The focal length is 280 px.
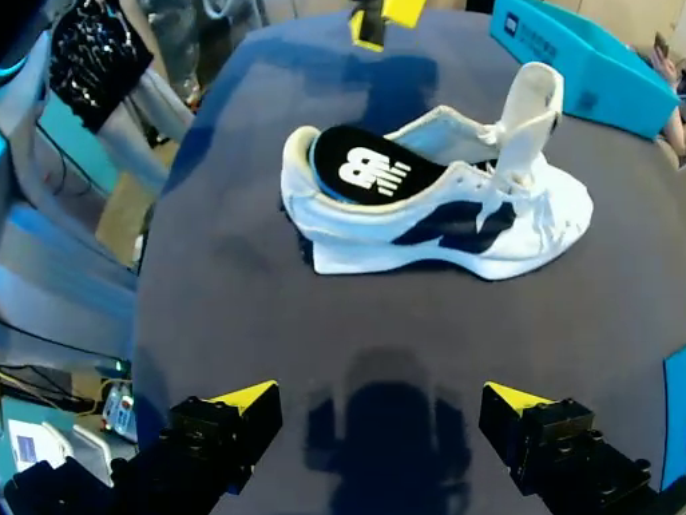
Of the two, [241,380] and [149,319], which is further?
[149,319]

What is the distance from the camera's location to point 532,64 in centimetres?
11.3

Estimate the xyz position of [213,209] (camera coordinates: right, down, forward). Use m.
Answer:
(-0.161, -0.061, 0.320)

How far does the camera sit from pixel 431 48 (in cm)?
42.8

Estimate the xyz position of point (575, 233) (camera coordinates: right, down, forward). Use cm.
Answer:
(20.9, -2.8, 19.2)

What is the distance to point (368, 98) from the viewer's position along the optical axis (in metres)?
0.364

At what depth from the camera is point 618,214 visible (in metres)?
0.233

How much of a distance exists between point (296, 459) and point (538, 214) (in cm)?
28.9

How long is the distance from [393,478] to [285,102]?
0.494m

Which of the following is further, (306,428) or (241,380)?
(241,380)

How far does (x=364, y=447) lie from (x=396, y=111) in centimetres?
38.9

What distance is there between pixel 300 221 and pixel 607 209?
1.212 feet

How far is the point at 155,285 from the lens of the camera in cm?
29.1

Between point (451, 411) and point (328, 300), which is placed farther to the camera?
point (328, 300)

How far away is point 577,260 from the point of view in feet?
0.729

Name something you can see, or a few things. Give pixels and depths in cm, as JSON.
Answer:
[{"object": "shoe", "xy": [441, 209], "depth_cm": 17.5}, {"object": "black insole", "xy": [368, 169], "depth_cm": 18.9}]

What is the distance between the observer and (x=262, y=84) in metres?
0.436

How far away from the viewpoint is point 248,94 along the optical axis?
0.430 metres
